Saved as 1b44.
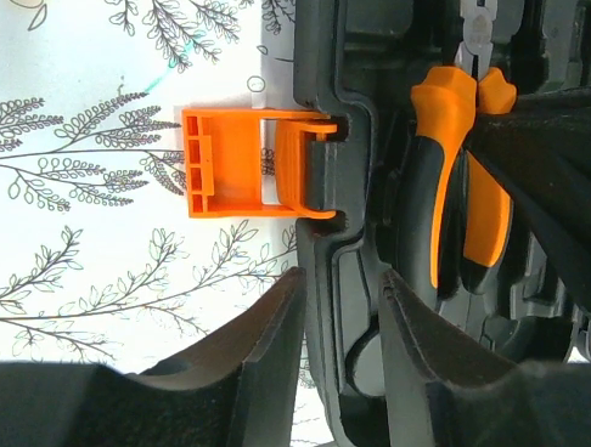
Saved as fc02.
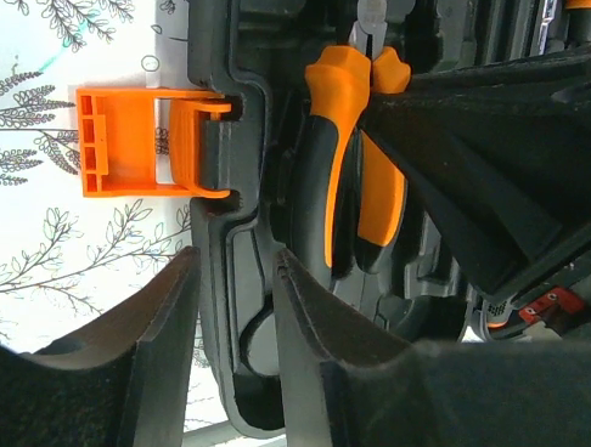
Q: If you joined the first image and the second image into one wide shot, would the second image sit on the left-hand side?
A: no
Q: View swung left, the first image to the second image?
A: no
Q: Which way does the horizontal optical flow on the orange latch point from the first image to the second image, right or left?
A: left
